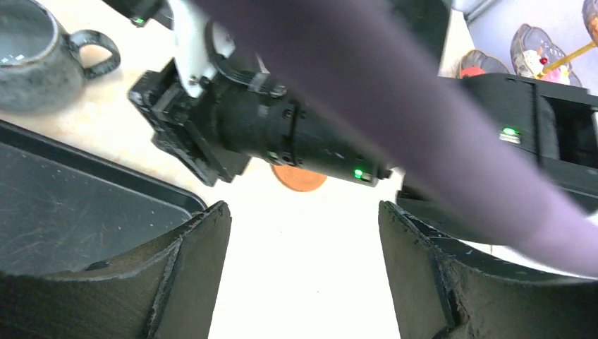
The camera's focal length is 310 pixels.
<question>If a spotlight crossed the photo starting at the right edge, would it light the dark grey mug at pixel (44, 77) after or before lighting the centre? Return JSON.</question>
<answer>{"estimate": "after"}</answer>
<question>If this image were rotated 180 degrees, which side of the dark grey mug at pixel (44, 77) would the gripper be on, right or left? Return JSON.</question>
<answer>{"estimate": "left"}</answer>
